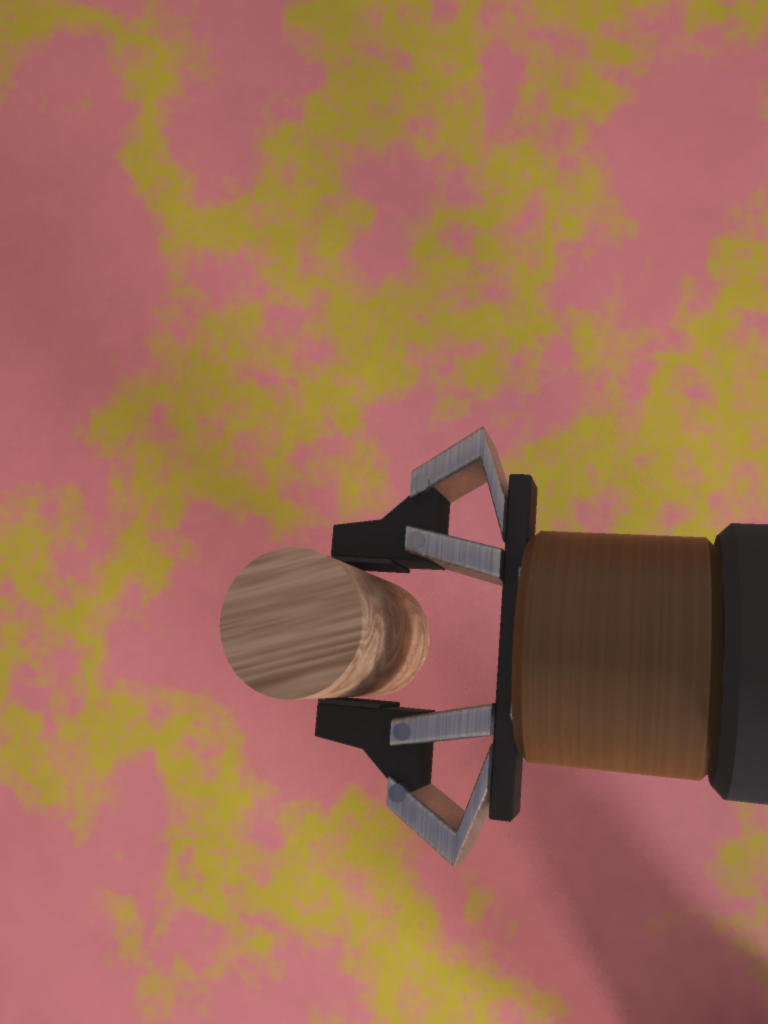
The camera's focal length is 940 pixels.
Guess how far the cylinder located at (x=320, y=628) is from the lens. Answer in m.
0.222 meters.

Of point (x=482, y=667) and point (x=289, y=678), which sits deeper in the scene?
Farther: point (x=482, y=667)

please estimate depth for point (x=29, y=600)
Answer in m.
Depth: 0.522 meters.

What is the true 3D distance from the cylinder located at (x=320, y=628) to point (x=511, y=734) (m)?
Around 0.056 meters, point to point.

